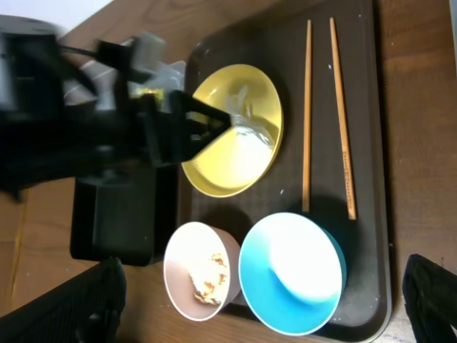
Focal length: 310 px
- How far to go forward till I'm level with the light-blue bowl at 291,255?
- I'd say 8.4 inches.
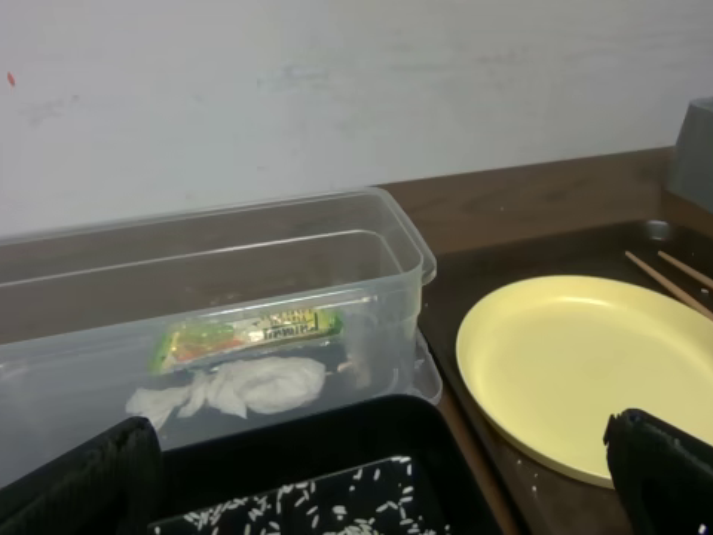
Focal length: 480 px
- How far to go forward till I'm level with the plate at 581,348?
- I'd say 8.4 inches.
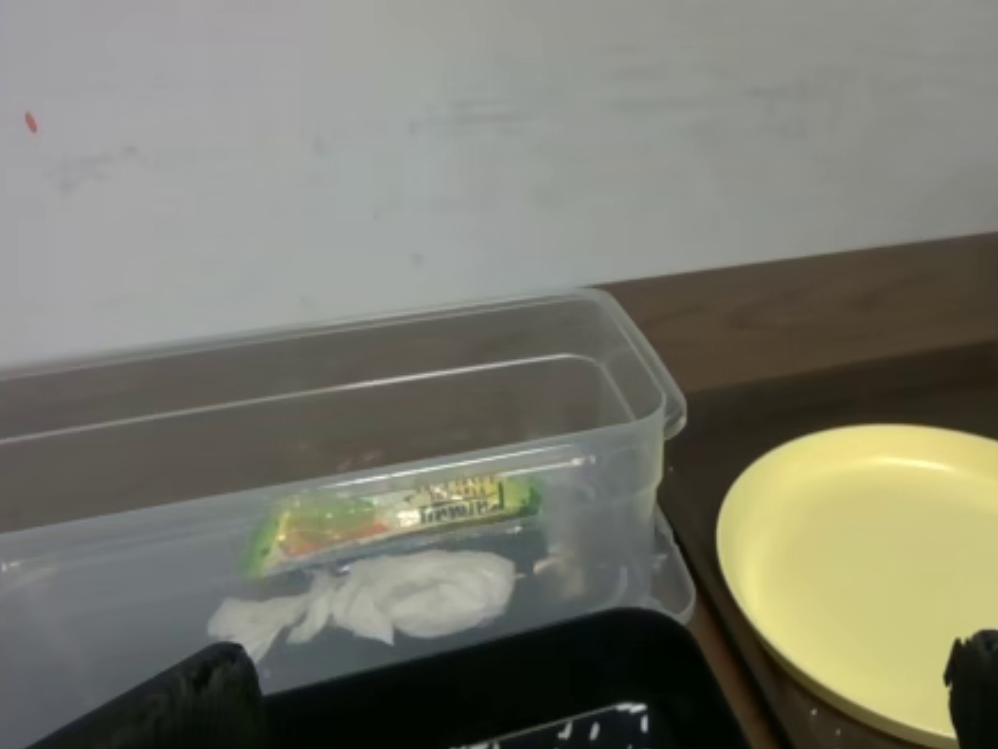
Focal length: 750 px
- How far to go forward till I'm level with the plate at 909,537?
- I'd say 8.4 inches.
